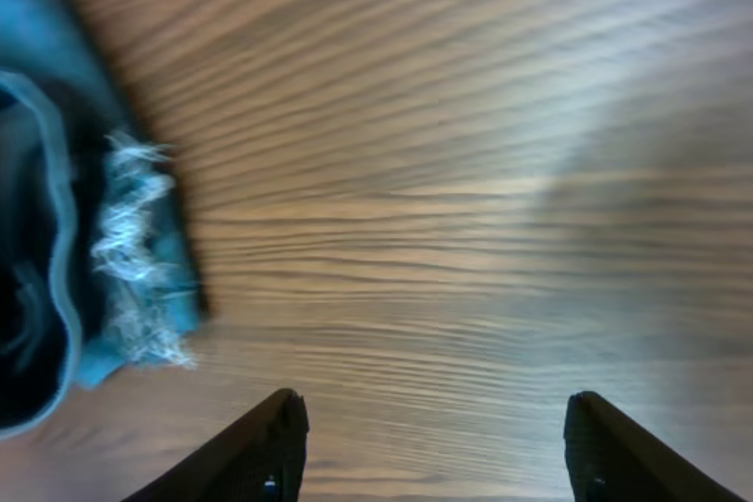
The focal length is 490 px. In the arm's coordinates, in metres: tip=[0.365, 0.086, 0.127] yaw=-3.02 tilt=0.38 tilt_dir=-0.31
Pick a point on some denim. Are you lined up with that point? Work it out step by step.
Denim: pixel (81, 313)
Going straight down, the gripper lands at: (538, 237)
Error right in the image ≈ -0.253 m
Error up in the image ≈ -0.060 m
Image right, in the arm's axes = (cos(yaw), sin(yaw)) = (cos(-3.02), sin(-3.02)) = (-0.993, -0.121)
Image up, in the arm's axes = (-sin(yaw), cos(yaw)) = (0.121, -0.993)
Move = error right × image right + error up × image up = -0.253 × (-0.993, -0.121) + (-0.060) × (0.121, -0.993) = (0.244, 0.090) m
Goal = tip + move = (0.365, 0.086) + (0.244, 0.090) = (0.609, 0.176) m
Distance to move = √(0.244² + 0.090²) = 0.260 m
Lined up (within 0.02 m)? 0.260 ≥ 0.02, so no
